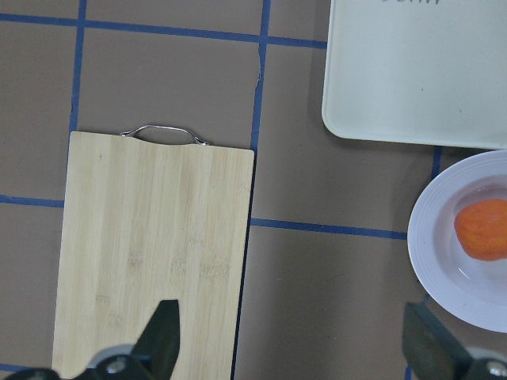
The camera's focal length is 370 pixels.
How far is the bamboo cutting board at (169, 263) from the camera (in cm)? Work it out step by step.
Real size ≈ 23.8 cm
Edges: (60, 254), (241, 269)
Size in the image = √((241 - 60)² + (269 - 254)²) = 182 px
Distance from the camera = focal length × real size / size in the image = 370 × 23.8 / 182 = 48.4 cm
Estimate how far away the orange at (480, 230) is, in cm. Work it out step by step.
Real size ≈ 7.1 cm
Edges: (480, 202), (480, 259)
Size in the image = 259 - 202 = 57 px
Distance from the camera = focal length × real size / size in the image = 370 × 7.1 / 57 = 46.1 cm
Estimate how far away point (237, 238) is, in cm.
47.8
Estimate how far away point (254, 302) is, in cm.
49.1
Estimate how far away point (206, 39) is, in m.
0.477
